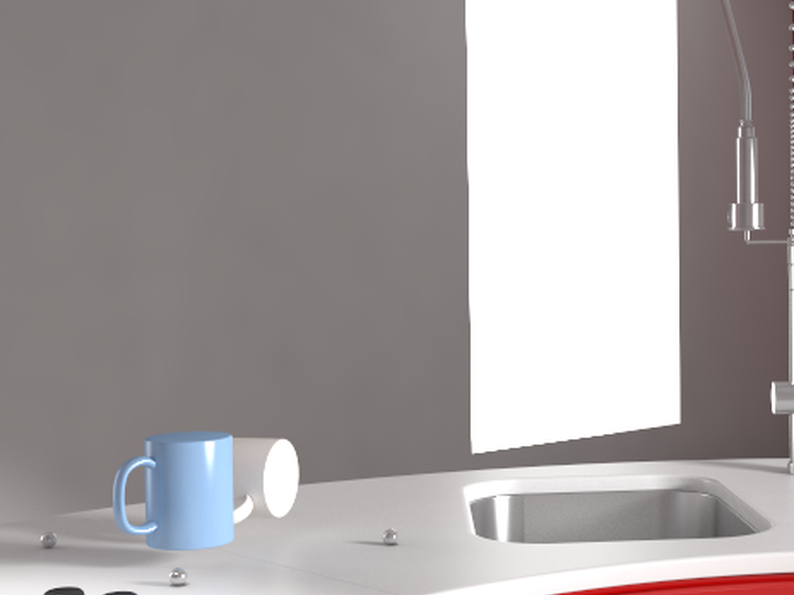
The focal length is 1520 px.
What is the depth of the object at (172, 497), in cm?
141.6
